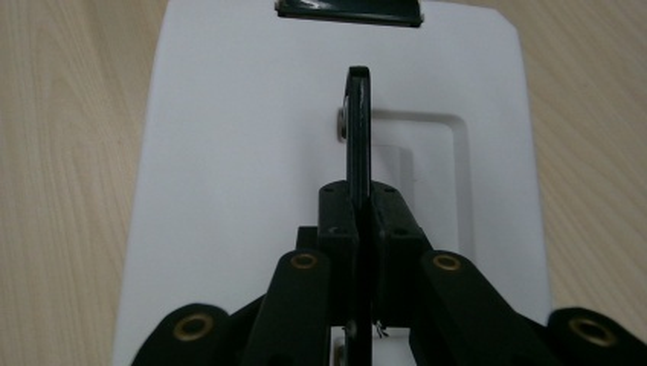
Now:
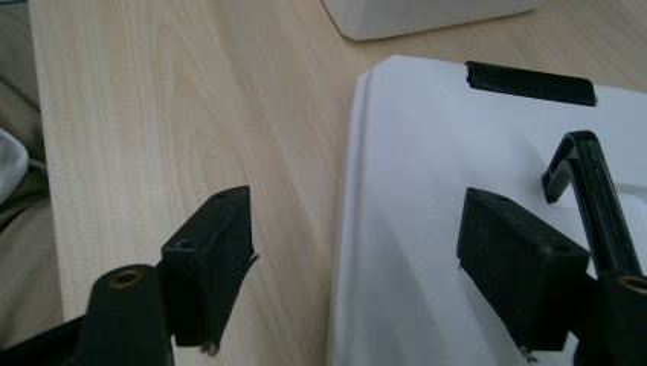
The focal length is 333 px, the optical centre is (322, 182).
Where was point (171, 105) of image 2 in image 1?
[48, 103]
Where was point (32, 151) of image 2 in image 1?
out of view
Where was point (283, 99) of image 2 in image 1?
[142, 89]
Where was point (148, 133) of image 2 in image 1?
[29, 129]
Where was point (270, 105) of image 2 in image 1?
[131, 95]
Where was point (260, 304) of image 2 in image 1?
[111, 258]
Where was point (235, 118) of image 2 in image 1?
[101, 109]
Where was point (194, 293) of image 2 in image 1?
on the gripper
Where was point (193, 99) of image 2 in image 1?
[66, 96]
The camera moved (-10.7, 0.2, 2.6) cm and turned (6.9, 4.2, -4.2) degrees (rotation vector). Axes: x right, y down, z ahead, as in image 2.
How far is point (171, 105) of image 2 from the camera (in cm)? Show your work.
Match in image 1: (48, 103)
Lens distortion: small
With the camera's turn undone = (48, 103) rotated by (-6.9, -4.2, 4.2) degrees = (18, 119)
Disparity in x = 18 - 171 = -153 px
Pixels from centre = 18 - 322 = -304 px
Depth = (focal length × move right - pixels from centre × move ahead) / disparity = (333 × (-10.7) - (-304) × 2.6) / (-153) = (-3563.1 - (-790.4)) / (-153) = -2772.7 / (-153) = 18.1 cm
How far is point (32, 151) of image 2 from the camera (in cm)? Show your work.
Match in image 1: out of view, so can't triangulate
Estimated depth ≈ 26.4 cm
